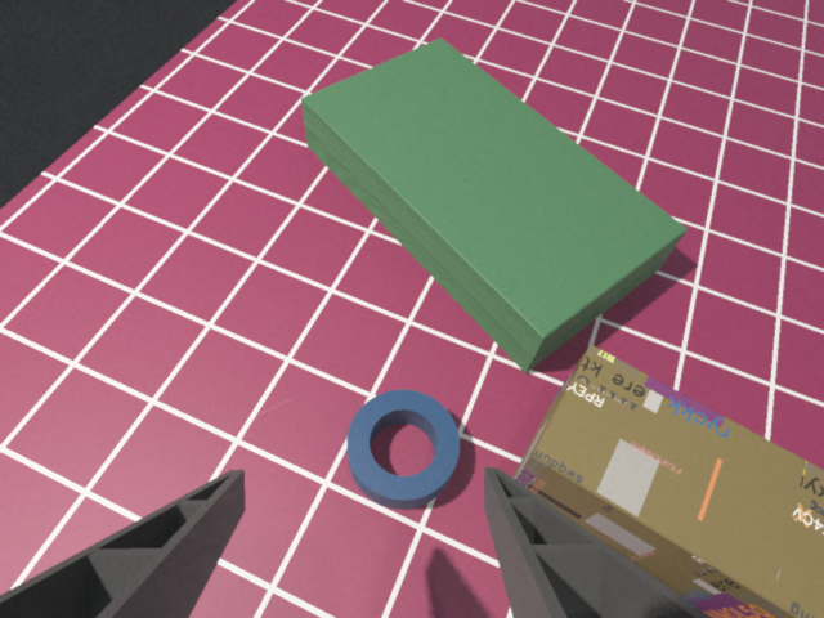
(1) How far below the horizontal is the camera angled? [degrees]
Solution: 58
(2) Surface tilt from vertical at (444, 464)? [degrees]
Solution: 90
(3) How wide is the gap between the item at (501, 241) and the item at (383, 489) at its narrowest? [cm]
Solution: 5.4
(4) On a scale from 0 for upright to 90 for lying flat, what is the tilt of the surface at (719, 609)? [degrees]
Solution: 0
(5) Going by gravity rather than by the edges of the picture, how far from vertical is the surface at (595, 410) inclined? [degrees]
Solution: 90
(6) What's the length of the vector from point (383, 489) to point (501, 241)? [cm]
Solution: 14.1
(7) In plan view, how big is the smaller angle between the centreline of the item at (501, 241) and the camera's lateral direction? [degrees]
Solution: 51
